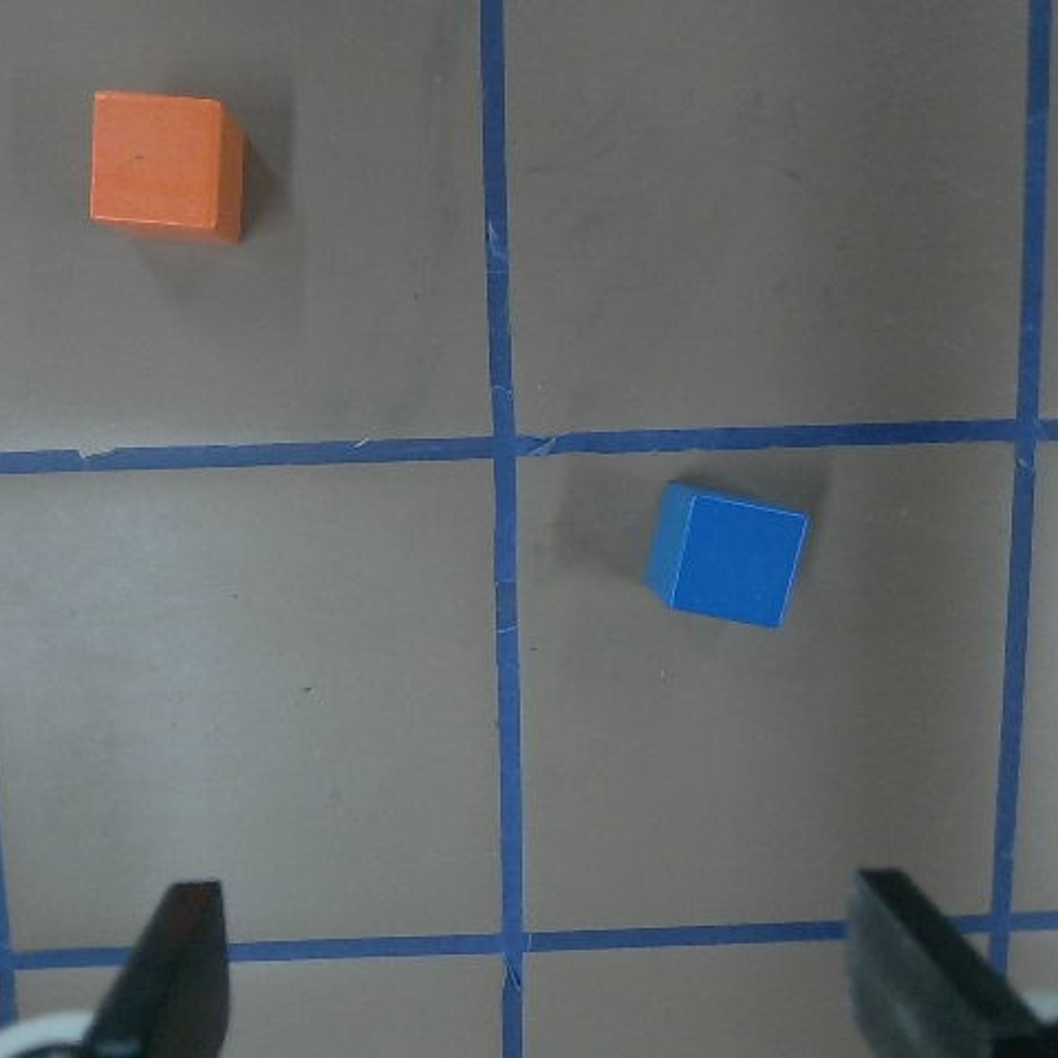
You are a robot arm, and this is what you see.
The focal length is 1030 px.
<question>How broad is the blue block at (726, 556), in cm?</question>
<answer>6.1</answer>
